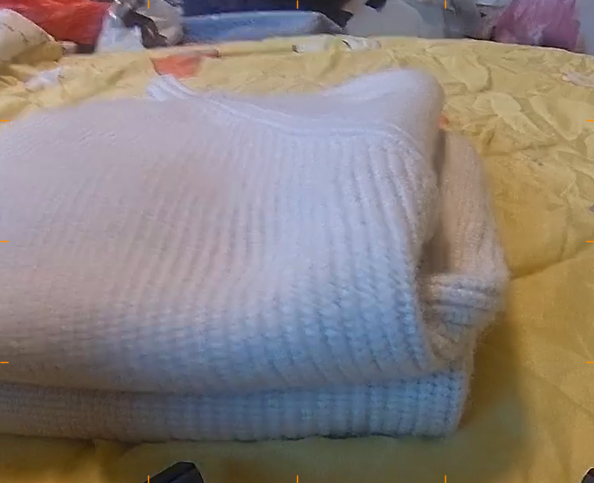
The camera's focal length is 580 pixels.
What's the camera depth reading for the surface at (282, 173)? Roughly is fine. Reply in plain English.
Around 19 cm.
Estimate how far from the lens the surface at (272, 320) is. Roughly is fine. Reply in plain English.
Roughly 14 cm.
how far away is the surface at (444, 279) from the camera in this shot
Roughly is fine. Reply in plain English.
Roughly 14 cm from the viewpoint.
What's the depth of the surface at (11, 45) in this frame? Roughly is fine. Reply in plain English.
Somewhere near 71 cm.
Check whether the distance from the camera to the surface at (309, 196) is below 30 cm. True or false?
True.
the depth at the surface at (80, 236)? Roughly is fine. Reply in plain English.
Somewhere near 17 cm.
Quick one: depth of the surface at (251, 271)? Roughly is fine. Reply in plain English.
Somewhere near 15 cm.
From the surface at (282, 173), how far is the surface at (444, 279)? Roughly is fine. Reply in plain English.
7 cm or so.
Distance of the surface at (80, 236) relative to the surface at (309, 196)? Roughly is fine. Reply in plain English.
approx 7 cm
